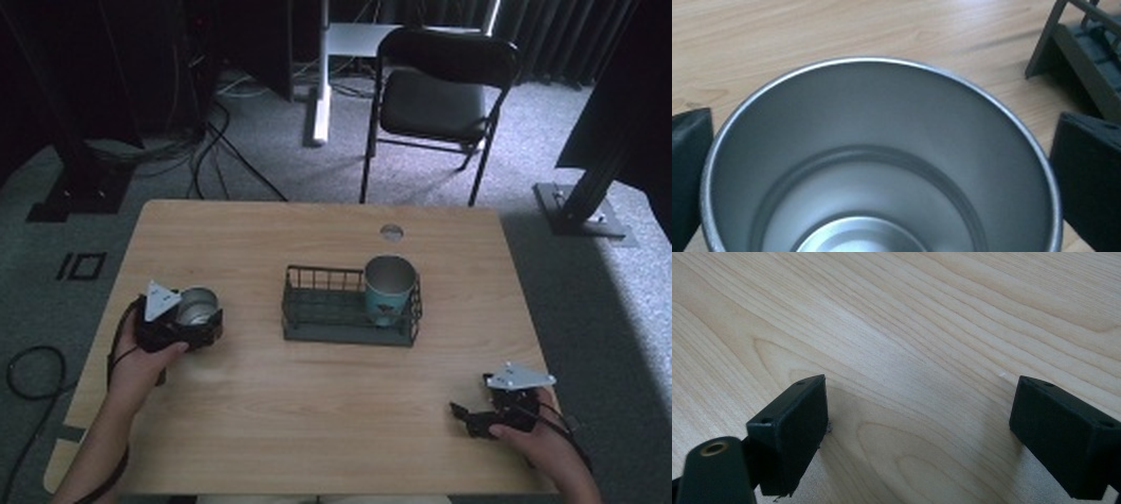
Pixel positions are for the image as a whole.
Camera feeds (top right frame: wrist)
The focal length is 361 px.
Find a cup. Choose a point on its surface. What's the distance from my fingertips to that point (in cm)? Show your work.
Where the fingertips would meet: at (878, 138), depth ≈ 11.4 cm
Cup: at (881, 189), depth ≈ 11.6 cm
Forward = object depth − fingertip depth = 11.6 − 11.4 = 0.2 cm
Right of the fingertips ≈ 0.1 cm
Down from the fingertips ≈ 1.7 cm
Distance = √(forward² + right² + down²) = √(0.2² + 0.1² + 1.7²) = 1.7 cm
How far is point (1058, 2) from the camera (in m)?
0.19
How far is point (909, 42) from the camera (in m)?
0.26
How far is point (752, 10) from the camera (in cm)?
28.7
